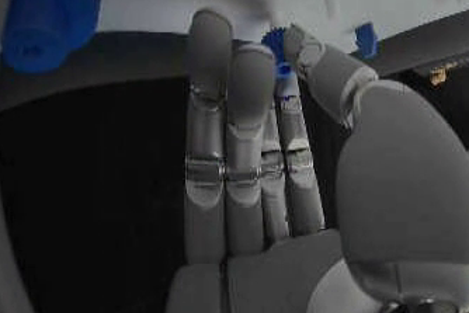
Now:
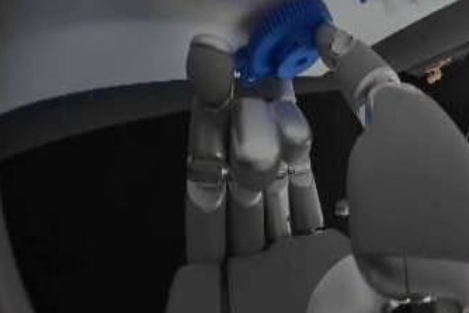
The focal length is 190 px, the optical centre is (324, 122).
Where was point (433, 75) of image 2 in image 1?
[437, 76]
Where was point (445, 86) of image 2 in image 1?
[453, 88]
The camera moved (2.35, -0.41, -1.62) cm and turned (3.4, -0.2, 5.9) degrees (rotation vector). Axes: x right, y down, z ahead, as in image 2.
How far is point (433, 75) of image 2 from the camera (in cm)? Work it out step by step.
Same point in image 1: (437, 76)
Lens distortion: too large to triangulate
Depth by eye ≈ 167.8 cm
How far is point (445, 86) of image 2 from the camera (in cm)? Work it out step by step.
Same point in image 1: (453, 88)
Lens distortion: too large to triangulate
Depth by eye ≈ 205.7 cm
